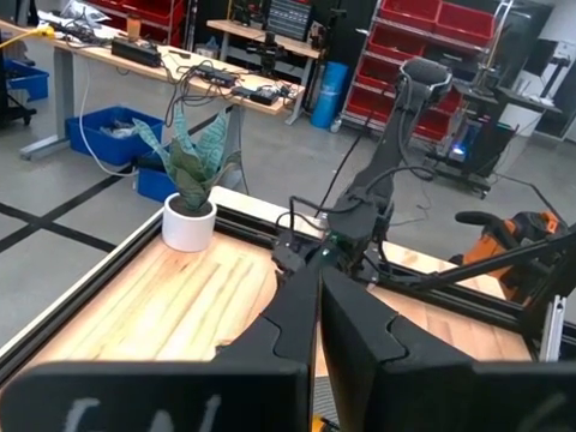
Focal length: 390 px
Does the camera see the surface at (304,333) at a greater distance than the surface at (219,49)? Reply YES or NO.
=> NO
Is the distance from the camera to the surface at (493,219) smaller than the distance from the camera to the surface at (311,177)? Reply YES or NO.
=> YES
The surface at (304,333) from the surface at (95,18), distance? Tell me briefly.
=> Estimated: 304 centimeters.
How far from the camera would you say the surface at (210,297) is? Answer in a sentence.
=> That's 63 centimeters.
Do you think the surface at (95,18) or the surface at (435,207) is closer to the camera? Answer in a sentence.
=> The nearer one is the surface at (95,18).
